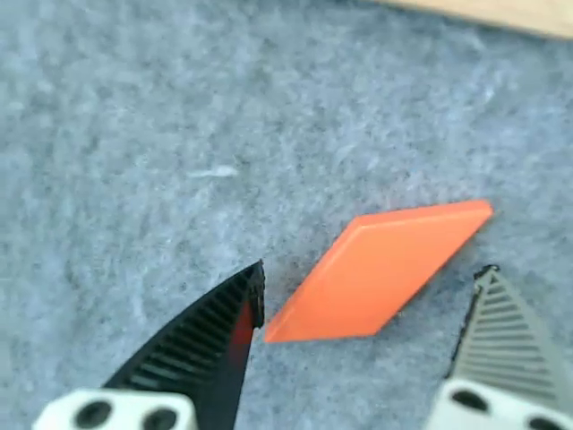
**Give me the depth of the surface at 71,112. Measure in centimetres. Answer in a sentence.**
The distance between the lens and the surface at 71,112 is 11.3 centimeters.

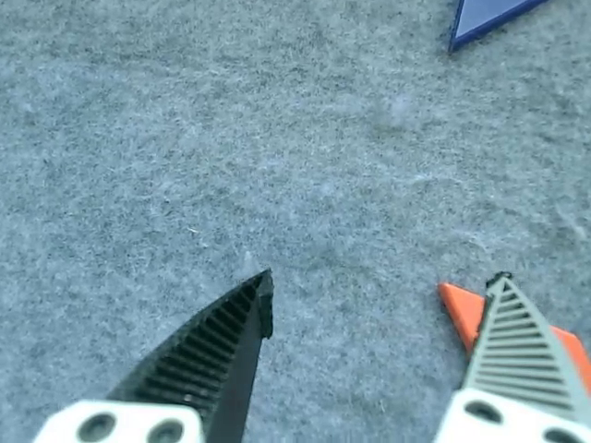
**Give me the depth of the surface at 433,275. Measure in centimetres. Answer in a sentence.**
The distance between the lens and the surface at 433,275 is 16.3 centimeters.

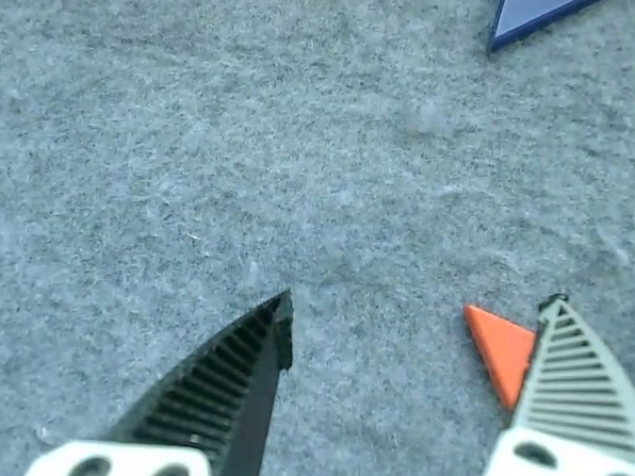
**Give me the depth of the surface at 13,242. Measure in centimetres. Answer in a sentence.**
The distance between the lens and the surface at 13,242 is 18.4 centimeters.

